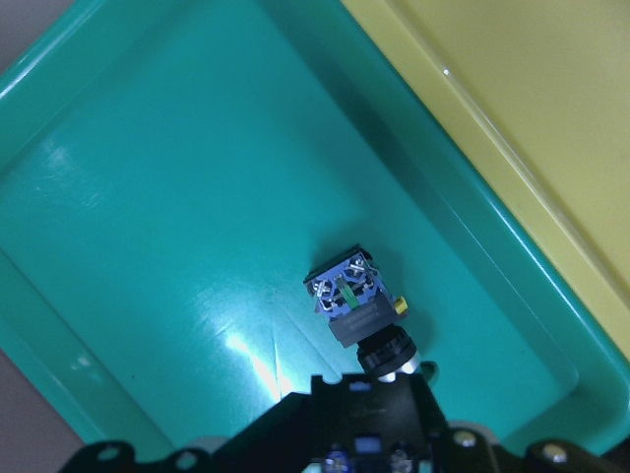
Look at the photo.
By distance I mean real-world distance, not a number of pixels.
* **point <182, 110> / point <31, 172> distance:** 9.2 centimetres.
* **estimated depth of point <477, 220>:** 23.0 centimetres.
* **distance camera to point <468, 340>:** 25.1 centimetres.
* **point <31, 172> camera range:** 25.0 centimetres.
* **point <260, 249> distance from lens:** 24.9 centimetres.
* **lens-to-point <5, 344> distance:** 24.1 centimetres.
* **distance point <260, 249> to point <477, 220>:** 11.4 centimetres.
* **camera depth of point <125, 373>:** 26.4 centimetres.
